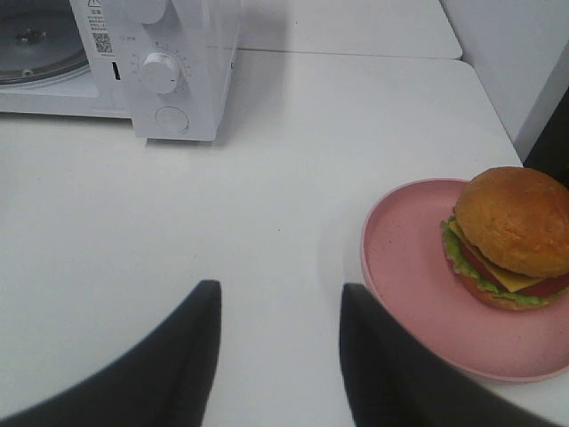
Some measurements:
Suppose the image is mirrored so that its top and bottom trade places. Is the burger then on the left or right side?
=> Right.
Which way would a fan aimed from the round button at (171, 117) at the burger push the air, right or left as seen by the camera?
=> Right.
